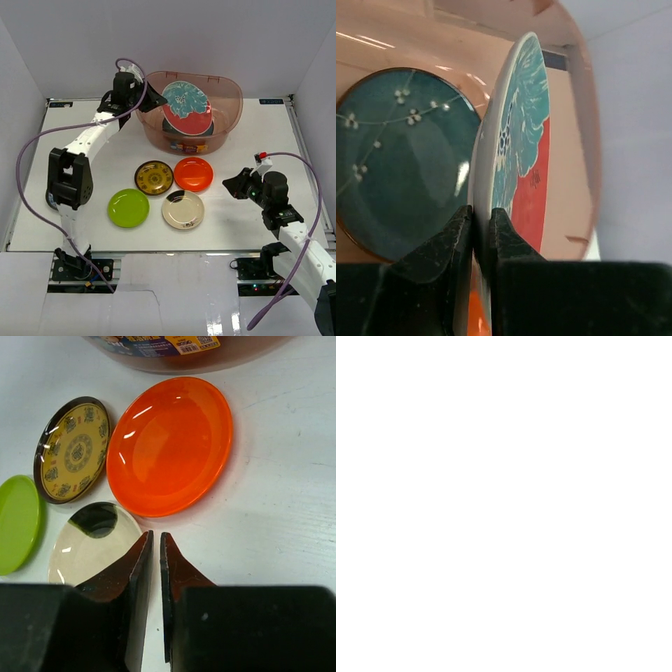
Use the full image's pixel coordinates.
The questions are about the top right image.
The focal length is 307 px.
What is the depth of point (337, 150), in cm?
27.5
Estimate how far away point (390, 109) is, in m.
0.318
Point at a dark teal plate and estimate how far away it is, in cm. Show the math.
Position in the image: (395, 161)
Edges: (378, 257), (411, 68)
Apparent size = √((411 - 378)² + (257 - 68)²) = 192 px
Actual size ≈ 19.8 cm
Depth = focal length · actual size / apparent size = 307 · 19.8 / 192 = 31.7 cm
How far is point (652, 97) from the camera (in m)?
0.635
